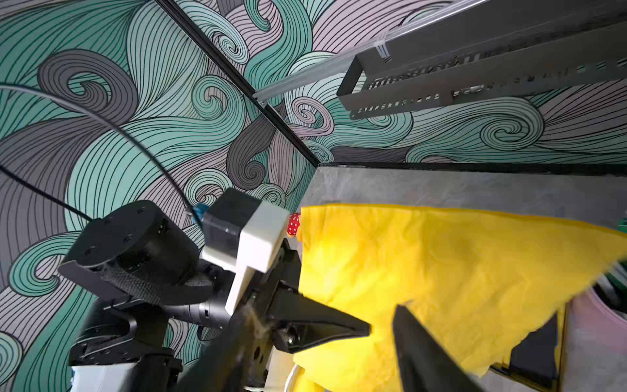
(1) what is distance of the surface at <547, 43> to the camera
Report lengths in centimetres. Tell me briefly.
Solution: The surface at <547, 43> appears at a camera distance of 23.1 centimetres.
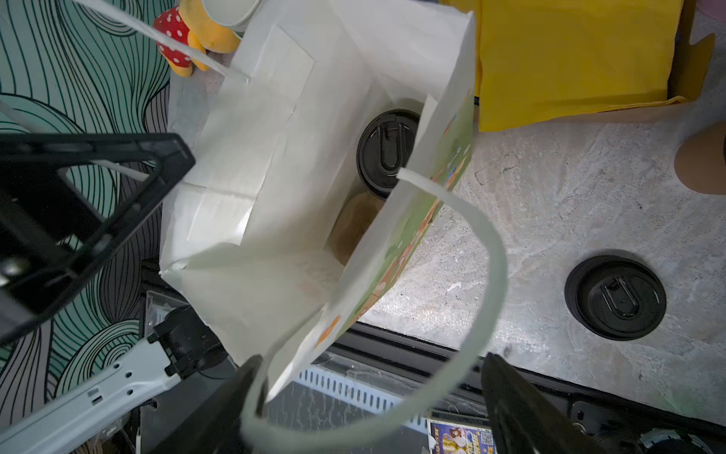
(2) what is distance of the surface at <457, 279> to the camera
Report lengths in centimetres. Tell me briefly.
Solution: The surface at <457, 279> appears at a camera distance of 36.5 centimetres.
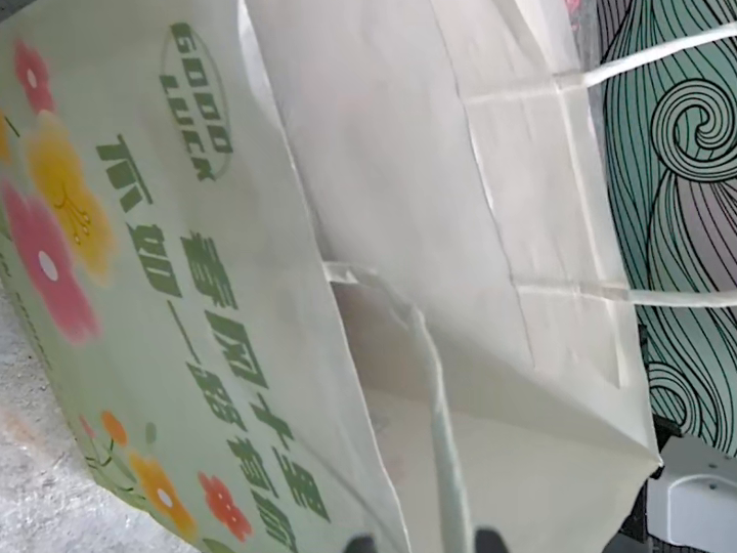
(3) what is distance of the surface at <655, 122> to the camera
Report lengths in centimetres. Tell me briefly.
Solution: The surface at <655, 122> appears at a camera distance of 80.9 centimetres.
